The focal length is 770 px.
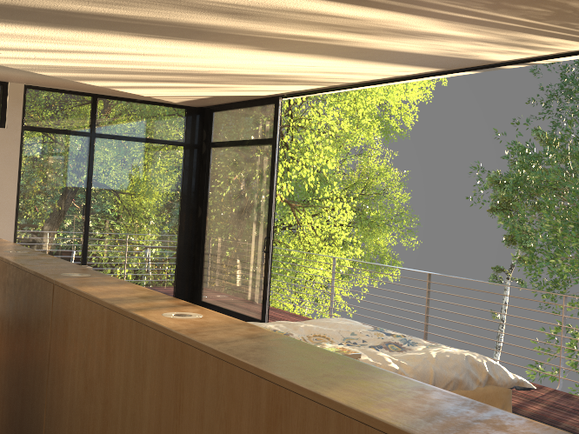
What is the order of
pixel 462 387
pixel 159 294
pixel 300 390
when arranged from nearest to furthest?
pixel 300 390
pixel 159 294
pixel 462 387

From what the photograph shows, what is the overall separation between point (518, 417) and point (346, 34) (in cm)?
213

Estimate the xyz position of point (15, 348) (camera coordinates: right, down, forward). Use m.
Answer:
(-1.43, 0.68, 4.13)

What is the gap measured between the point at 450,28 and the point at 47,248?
659cm

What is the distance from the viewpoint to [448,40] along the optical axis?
3788 millimetres

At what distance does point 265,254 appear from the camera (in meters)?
8.20

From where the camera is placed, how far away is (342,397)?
1695 millimetres

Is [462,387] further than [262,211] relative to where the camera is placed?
No

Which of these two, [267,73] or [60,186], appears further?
[60,186]

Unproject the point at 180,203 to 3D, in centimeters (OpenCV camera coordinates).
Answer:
(-134, -17, 962)

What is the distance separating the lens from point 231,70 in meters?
4.81

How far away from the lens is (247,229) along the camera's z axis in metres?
8.57

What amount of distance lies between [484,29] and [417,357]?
1767 mm

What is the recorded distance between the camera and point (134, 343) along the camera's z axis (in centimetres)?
269

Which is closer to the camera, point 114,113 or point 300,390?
point 300,390

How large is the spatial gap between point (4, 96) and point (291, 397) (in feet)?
24.7

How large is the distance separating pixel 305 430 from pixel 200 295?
7.84m

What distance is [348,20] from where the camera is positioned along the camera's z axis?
2910 millimetres

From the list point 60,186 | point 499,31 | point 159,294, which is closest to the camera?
point 159,294

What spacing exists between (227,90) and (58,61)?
9.82 feet

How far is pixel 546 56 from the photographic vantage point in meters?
5.06

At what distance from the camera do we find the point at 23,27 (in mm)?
2661

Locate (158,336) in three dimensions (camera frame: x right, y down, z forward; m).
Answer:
(-0.42, 0.38, 2.51)
